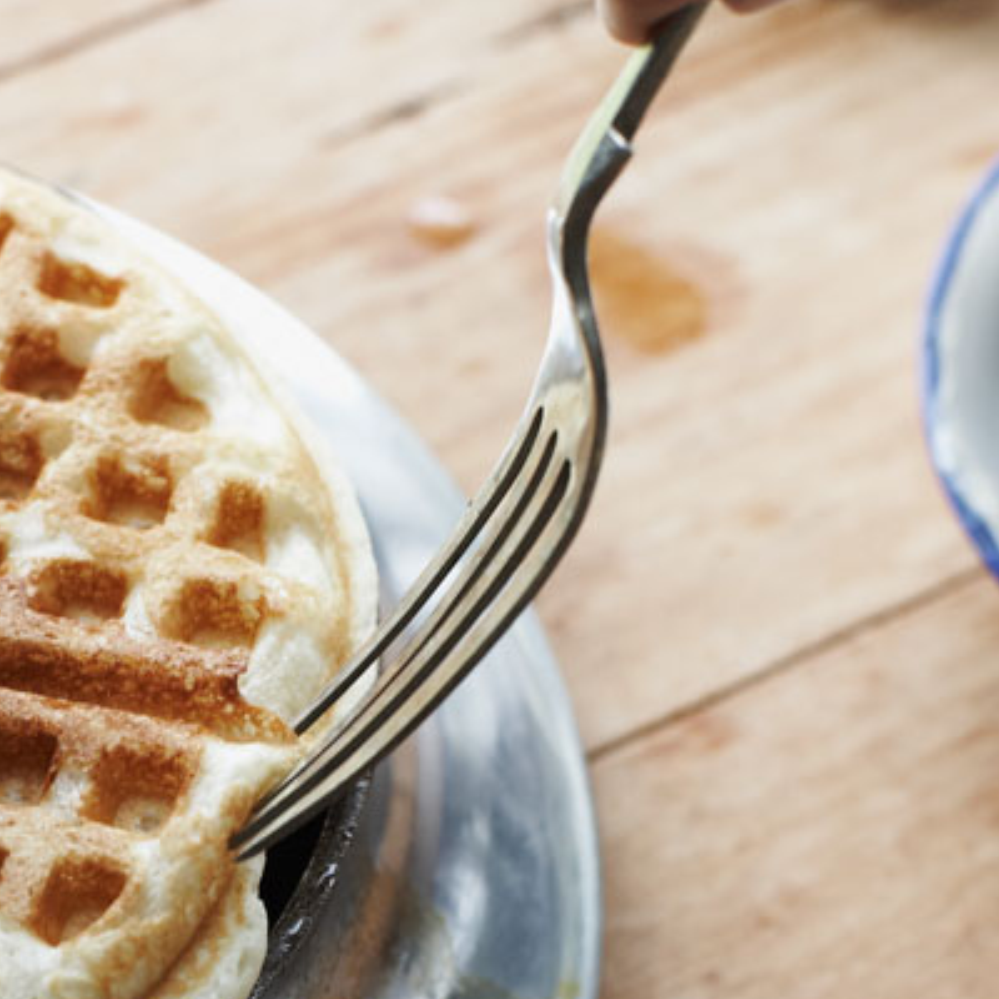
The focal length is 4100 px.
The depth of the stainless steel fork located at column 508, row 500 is 53 centimeters.
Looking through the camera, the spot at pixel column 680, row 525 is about 68 centimeters away.
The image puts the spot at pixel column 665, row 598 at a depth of 67 centimeters.
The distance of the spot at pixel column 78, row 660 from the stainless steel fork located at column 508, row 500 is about 6 centimeters.
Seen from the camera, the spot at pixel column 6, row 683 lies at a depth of 56 centimeters.
